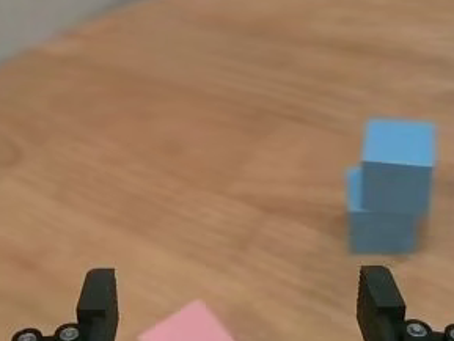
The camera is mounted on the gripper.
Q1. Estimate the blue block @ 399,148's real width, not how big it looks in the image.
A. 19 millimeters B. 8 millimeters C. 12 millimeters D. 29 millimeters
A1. D.

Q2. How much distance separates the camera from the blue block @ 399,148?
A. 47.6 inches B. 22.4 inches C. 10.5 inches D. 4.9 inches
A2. C.

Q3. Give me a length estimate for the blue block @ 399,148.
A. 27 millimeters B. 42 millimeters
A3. B.

